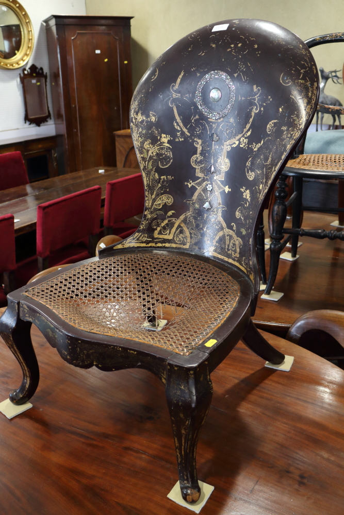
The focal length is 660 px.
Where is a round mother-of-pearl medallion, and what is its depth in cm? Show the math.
Pixel: (215, 95)
Edge pixels: (212, 119), (218, 70)
Size in the image = √((218 − 212)² + (119 − 70)²) = 49 px
Actual size ≈ 10.9 cm
Distance = focal length × actual size / size in the image = 660 × 10.9 / 49 = 146.8 cm
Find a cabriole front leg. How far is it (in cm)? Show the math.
Pixel: (187, 421)
Edge pixels: (187, 369), (187, 502)
Size in the image = 502 − 369 = 133 px
Actual size ≈ 22.4 cm
Distance = focal length × actual size / size in the image = 660 × 22.4 / 133 = 111.2 cm
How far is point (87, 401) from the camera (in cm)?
139.9
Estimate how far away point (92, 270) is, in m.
1.395
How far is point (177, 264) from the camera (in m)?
1.427
